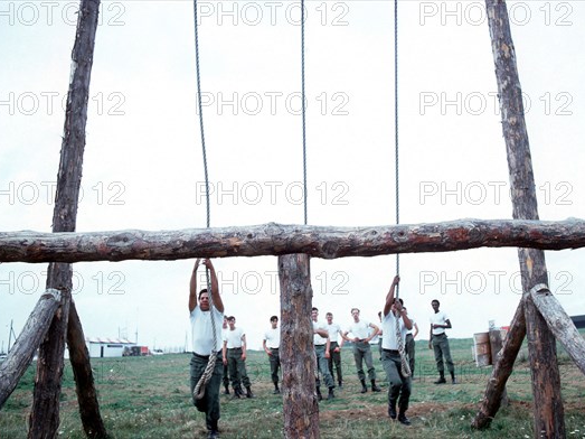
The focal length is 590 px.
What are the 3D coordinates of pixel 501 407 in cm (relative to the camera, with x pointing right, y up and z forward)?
(327, -293, 921)

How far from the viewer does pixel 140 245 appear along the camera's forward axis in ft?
16.0

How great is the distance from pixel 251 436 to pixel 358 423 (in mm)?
1685

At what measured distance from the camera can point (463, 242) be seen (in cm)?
509

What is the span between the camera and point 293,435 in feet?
15.0

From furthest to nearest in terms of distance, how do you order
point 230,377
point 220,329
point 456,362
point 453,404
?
point 456,362 → point 230,377 → point 453,404 → point 220,329

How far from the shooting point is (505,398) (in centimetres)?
939

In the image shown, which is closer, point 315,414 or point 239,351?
point 315,414

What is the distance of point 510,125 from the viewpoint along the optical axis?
6.81 m

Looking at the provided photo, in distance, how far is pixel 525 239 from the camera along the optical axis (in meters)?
5.22

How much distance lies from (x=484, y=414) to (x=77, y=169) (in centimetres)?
583

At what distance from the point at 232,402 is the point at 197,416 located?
2.52m

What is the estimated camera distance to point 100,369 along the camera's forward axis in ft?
88.7

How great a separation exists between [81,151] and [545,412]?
5894mm

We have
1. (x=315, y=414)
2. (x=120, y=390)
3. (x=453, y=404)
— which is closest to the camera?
(x=315, y=414)

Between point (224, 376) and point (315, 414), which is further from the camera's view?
point (224, 376)

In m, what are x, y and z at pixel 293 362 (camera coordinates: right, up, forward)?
(0.01, -1.13, 4.68)

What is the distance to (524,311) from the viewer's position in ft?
21.4

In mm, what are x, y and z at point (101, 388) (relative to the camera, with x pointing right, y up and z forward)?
(-5510, -4854, 17218)

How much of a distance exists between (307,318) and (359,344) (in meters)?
8.97

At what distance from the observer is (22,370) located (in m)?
5.51

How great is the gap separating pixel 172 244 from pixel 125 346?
55534mm

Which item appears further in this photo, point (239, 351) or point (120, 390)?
point (120, 390)
